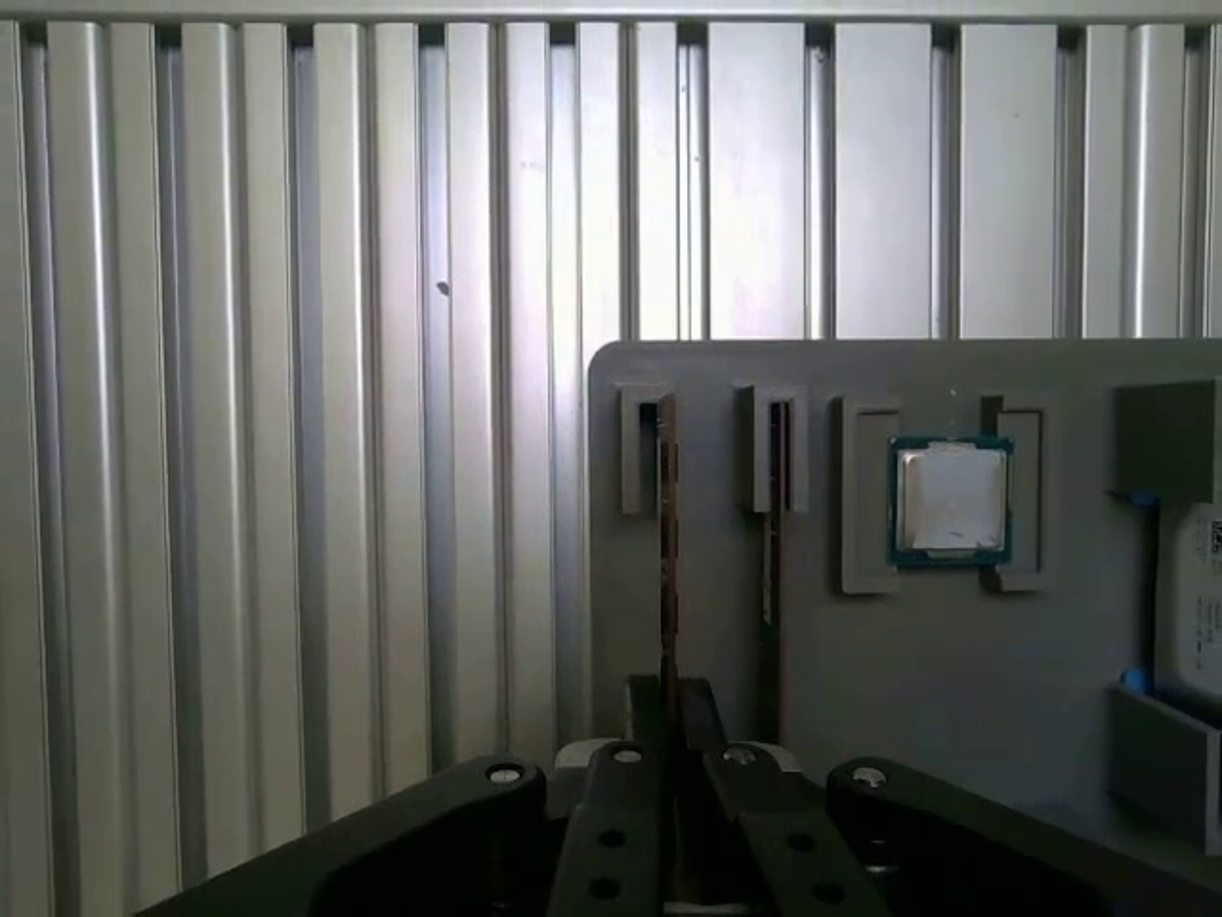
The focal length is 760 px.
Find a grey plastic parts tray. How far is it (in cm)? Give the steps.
Location: (974, 673)
Edge pixels: (592, 613), (1146, 613)
Span in the image = 1146 - 592 = 554 px
Actual span ~ 16.9 cm
Distance from the camera = focal length * actual span / span in the image = 760 * 16.9 / 554 = 23.2 cm
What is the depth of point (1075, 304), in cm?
23.2
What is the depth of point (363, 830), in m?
0.090
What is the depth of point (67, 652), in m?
0.233
